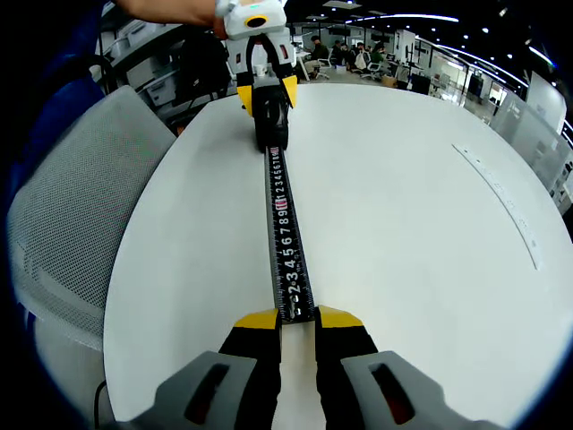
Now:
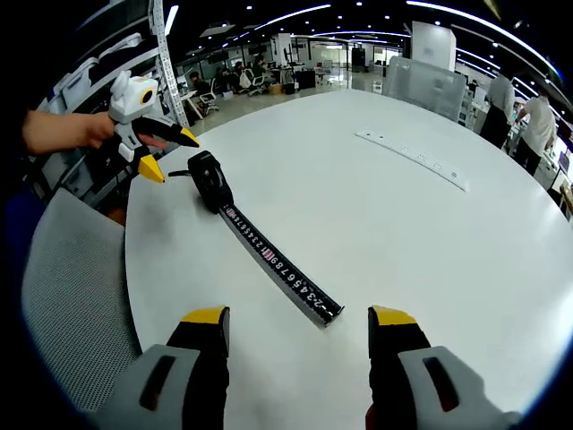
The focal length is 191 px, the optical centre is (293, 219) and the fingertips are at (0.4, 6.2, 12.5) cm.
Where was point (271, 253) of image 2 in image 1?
[285, 205]
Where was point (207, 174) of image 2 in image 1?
[266, 104]
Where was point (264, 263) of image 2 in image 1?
[270, 211]
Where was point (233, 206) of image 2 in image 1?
[281, 149]
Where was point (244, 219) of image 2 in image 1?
[283, 160]
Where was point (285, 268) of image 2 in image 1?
[287, 227]
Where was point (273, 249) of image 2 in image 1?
[289, 201]
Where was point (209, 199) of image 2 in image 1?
[260, 133]
